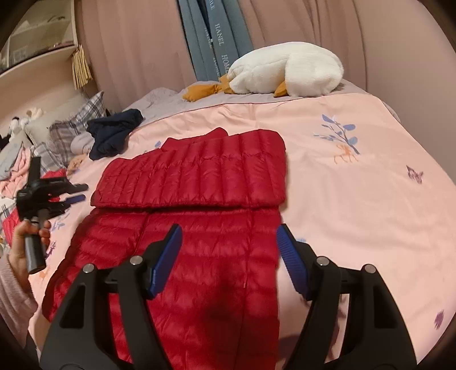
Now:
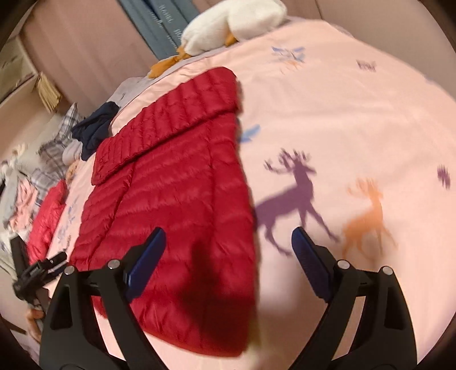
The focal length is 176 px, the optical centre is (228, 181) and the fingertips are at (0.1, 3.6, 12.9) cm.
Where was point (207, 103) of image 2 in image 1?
[252, 181]
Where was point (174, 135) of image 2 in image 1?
[201, 206]
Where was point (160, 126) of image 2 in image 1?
[186, 183]
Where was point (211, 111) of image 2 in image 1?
[255, 198]
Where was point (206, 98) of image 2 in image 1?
[252, 172]
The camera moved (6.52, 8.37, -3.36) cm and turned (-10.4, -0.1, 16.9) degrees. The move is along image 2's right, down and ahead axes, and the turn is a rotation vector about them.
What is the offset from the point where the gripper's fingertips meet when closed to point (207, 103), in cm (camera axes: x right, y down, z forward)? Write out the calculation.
Same point in image 1: (252, 181)
Lens distortion: too large to triangulate
Depth by eye ≈ 27.7 cm
Right of the camera ≈ -3.6 cm
Down from the camera ≈ -13.3 cm
Offset = (right, down, depth) - fingertips = (-3.6, -13.3, 27.7) - (0.1, 3.6, 12.9) = (-3.7, -16.9, 14.8) cm
Is that point where the fingertips would close? no
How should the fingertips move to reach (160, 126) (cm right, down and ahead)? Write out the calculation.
Same point in image 1: (186, 183)
Lens distortion: too large to triangulate
Depth by eye ≈ 29.8 cm
Right of the camera ≈ -12.7 cm
Down from the camera ≈ -10.3 cm
Offset = (right, down, depth) - fingertips = (-12.7, -10.3, 29.8) - (0.1, 3.6, 12.9) = (-12.8, -13.9, 16.9) cm
Is that point where the fingertips would close? no
